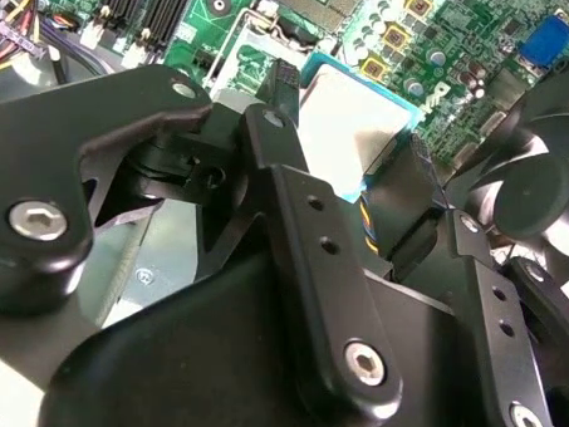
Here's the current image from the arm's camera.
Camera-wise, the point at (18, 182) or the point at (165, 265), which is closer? the point at (18, 182)
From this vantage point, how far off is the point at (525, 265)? 124 mm
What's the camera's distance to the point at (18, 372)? 62 mm
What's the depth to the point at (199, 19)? 248 mm
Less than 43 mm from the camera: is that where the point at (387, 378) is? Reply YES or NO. NO
